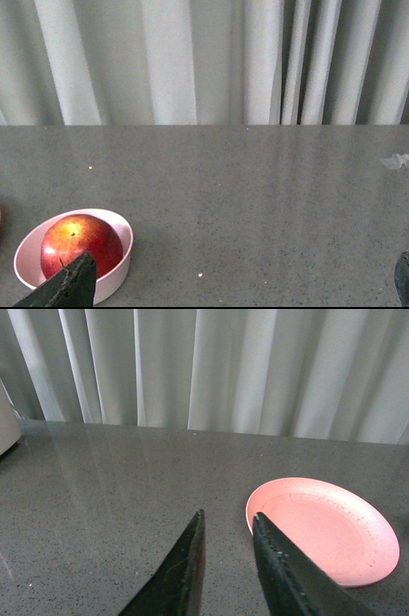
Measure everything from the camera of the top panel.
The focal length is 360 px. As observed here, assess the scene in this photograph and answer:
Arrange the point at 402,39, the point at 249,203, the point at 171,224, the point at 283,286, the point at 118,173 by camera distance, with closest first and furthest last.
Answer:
the point at 283,286
the point at 171,224
the point at 249,203
the point at 118,173
the point at 402,39

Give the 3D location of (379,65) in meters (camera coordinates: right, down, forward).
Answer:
(0.318, -0.160, 0.659)

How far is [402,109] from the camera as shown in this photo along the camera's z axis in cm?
68.9

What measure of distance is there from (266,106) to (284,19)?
0.154m

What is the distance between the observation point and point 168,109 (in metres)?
0.724

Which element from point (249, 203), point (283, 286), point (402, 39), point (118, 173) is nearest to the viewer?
point (283, 286)

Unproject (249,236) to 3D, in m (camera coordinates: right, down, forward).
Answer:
(0.056, 0.103, 0.441)

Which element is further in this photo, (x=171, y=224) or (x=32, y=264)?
(x=171, y=224)

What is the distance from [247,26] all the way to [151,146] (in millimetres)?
266

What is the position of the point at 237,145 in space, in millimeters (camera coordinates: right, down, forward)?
(59, -14, 660)

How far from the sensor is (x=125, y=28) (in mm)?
668

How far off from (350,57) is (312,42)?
0.074 m

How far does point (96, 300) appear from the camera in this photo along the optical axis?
35.7 cm

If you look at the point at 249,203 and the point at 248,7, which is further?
the point at 248,7

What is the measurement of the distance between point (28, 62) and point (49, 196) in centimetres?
32.3

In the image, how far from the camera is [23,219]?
485 mm

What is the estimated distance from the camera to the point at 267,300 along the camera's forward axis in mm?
357

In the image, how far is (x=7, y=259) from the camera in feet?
1.377

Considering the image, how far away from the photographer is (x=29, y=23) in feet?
2.224

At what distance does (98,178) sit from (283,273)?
32.3 centimetres

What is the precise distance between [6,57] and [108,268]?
1.698 feet

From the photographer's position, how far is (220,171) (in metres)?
0.577

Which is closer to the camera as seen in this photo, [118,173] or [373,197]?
[373,197]
